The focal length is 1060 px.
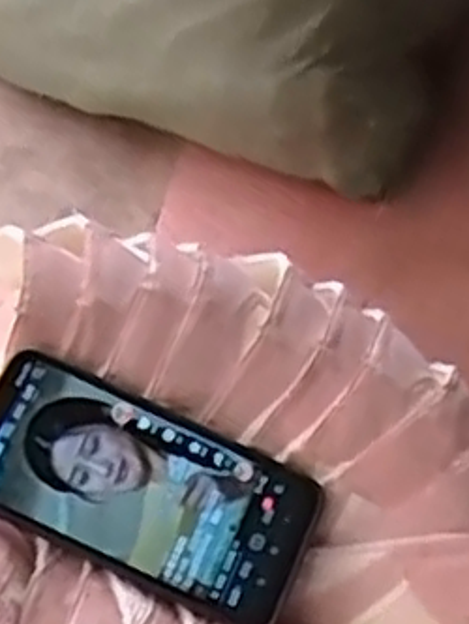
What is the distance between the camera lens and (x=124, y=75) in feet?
3.789

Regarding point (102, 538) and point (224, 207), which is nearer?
point (102, 538)

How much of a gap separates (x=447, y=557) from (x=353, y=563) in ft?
0.149

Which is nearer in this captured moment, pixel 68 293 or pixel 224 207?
pixel 68 293

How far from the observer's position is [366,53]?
1.091 m

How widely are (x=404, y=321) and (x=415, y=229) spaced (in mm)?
104

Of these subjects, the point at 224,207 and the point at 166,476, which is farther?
the point at 224,207

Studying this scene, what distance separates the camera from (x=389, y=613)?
0.528 meters

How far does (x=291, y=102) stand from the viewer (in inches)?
41.08

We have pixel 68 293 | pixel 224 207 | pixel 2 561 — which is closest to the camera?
pixel 2 561

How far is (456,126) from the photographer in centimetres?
115.7

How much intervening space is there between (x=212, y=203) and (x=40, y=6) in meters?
0.283

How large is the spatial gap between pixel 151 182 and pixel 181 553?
2.514ft

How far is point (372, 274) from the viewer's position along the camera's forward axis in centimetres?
108.8

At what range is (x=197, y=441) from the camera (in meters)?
0.518

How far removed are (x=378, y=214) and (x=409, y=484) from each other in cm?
61.4

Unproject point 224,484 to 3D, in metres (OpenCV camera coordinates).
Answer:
(-0.005, 0.083, 0.516)

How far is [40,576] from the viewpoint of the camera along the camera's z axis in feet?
1.573

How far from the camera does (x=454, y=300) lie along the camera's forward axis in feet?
3.505

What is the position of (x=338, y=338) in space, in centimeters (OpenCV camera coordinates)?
(5.5, 1.3, 55.9)

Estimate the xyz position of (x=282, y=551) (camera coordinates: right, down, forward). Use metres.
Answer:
(0.023, 0.114, 0.511)

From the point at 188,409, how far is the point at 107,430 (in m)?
0.043

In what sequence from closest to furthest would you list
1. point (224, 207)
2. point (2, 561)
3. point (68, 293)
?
1. point (2, 561)
2. point (68, 293)
3. point (224, 207)
